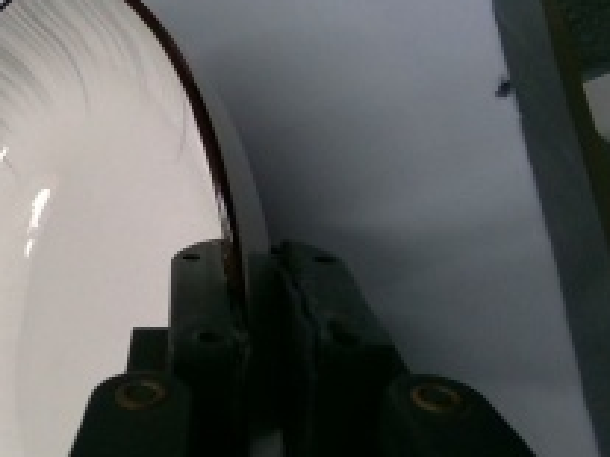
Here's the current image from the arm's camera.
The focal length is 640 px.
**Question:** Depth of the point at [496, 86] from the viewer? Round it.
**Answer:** Approx. 0.12 m.

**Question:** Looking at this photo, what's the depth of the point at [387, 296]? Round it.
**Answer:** Approx. 0.12 m.

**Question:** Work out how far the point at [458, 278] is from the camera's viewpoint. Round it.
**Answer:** Approx. 0.12 m.

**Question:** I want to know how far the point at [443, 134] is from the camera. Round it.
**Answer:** Approx. 0.12 m.

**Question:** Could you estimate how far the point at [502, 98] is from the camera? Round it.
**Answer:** Approx. 0.12 m.

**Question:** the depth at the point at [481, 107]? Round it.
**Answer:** Approx. 0.12 m.

